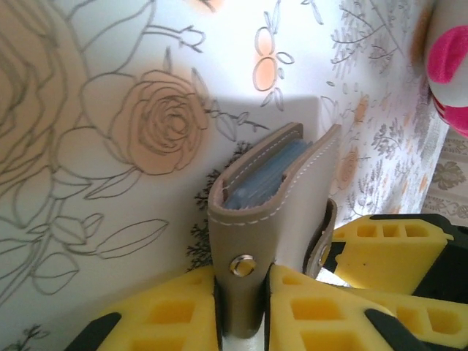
Question: To get the tool pointing straight at the card holder @ (292,183), which way do I go and by how much? Tell me briefly.
Answer: 1.4 centimetres right and 3.6 centimetres up to line up with the card holder @ (292,183).

Question: To get the tool pointing straight at the light blue credit card @ (259,175), which way do I go and by how much? Tell me briefly.
Answer: Move 0.6 centimetres right and 3.2 centimetres up.

Question: So how far away from us is the card holder @ (292,183) in this picture? Tell me briefly.
Answer: The depth is 7.8 centimetres.

